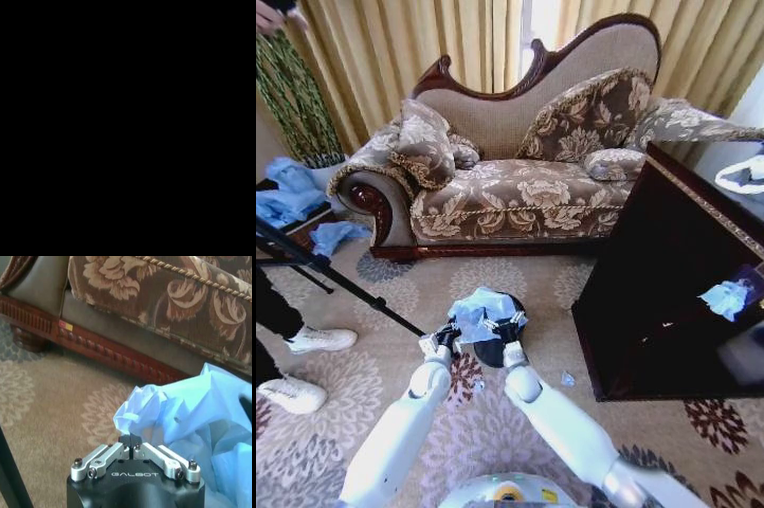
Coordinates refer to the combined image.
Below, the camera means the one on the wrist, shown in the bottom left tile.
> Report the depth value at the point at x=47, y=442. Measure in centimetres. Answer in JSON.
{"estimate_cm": 48.5}
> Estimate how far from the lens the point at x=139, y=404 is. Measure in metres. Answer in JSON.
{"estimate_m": 0.214}
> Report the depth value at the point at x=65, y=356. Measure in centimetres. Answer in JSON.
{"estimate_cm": 81.7}
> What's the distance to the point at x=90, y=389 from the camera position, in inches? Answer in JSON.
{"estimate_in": 28.0}
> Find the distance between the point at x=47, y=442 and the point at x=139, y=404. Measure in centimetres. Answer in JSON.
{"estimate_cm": 38.1}
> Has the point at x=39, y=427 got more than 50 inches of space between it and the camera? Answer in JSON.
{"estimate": false}
